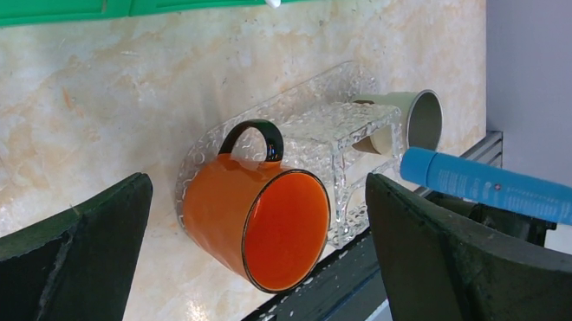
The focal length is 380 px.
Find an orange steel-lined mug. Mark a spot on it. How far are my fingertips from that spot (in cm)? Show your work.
Where the fingertips would meet: at (256, 183), depth ≈ 14.9 cm
Orange steel-lined mug: at (272, 221), depth ≈ 30.5 cm
Ahead = object depth - fingertip depth = 30.5 - 14.9 = 15.6 cm
Right of the fingertips ≈ 1.3 cm
Down from the fingertips ≈ 5.1 cm
Distance = √(ahead² + right² + down²) = √(15.6² + 1.3² + 5.1²) = 16.5 cm
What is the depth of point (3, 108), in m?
0.22
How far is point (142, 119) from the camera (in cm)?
27.9
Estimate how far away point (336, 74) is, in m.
0.41
